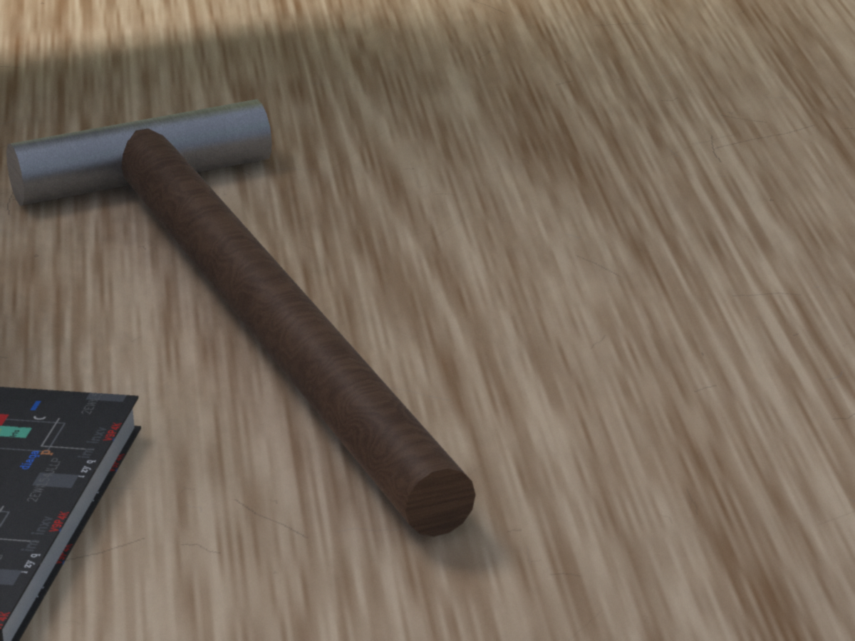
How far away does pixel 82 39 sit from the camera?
1298 mm

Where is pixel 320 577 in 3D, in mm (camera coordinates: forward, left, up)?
(852, 34, -83)

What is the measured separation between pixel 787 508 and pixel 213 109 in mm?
368

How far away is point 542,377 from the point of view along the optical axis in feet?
3.182

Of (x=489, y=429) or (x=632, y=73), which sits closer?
(x=489, y=429)

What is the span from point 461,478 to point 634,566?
6.3 cm

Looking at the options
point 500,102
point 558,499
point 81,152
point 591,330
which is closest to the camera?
point 558,499

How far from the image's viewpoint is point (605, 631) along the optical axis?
2.689ft

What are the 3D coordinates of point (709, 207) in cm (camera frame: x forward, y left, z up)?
(110.0, -11.7, 4.7)

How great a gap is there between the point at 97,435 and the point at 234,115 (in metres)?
0.262

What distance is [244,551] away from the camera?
0.867m

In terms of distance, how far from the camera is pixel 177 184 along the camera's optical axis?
107.5cm

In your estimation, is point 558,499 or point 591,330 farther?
point 591,330

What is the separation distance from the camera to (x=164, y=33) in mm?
1303

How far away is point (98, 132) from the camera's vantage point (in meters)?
1.122

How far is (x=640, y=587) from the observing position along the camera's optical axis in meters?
0.842

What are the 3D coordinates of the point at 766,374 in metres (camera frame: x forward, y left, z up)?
(0.967, -0.123, -0.020)

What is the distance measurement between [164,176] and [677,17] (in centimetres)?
33.0

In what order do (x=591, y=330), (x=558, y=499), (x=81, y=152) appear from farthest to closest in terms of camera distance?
(x=81, y=152) > (x=591, y=330) > (x=558, y=499)

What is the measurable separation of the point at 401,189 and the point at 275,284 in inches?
5.97

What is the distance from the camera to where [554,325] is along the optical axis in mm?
1007

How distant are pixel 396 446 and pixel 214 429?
91 millimetres

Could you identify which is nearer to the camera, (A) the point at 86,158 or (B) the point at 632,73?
(A) the point at 86,158
